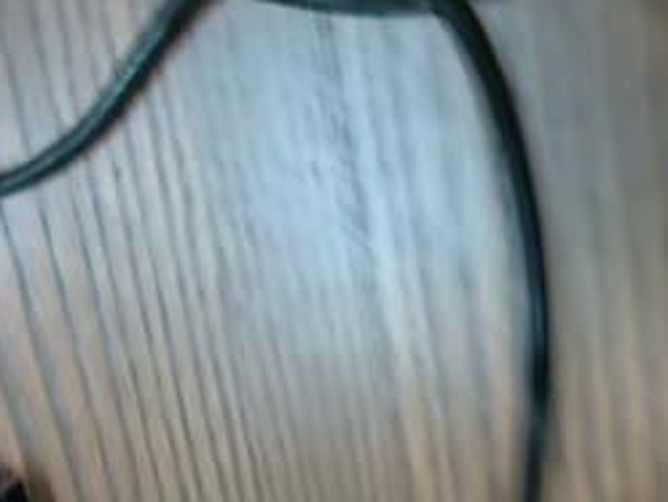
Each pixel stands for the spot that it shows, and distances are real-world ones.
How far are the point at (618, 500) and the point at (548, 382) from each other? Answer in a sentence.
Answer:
The estimated distance from the point at (548, 382) to the point at (618, 500) is 1.1in.
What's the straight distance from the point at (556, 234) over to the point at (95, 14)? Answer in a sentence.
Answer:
The point at (95, 14) lies at a distance from the point at (556, 234) of about 4.1in.
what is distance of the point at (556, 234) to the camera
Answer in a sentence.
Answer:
The point at (556, 234) sits 5.9in from the camera.
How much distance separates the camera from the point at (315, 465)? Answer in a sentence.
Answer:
The point at (315, 465) lies at roughly 7.9in from the camera.
